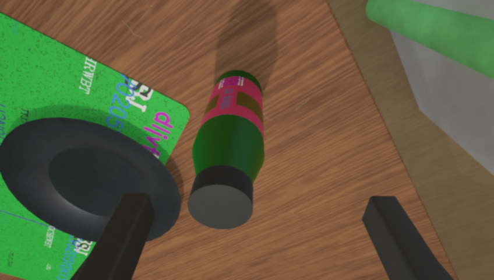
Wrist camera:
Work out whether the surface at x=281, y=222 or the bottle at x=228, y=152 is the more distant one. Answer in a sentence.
In terms of distance to the camera, between the surface at x=281, y=222 and the bottle at x=228, y=152 the larger belongs to the surface at x=281, y=222.

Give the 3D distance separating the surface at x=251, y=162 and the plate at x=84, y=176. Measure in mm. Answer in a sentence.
The segment joining the surface at x=251, y=162 and the plate at x=84, y=176 has a length of 230 millimeters.

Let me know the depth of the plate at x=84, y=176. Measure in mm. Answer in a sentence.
From the lens, the plate at x=84, y=176 is about 276 millimeters away.

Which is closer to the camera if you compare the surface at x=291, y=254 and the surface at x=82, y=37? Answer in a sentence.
Of the surface at x=291, y=254 and the surface at x=82, y=37, the shallower in depth is the surface at x=82, y=37.

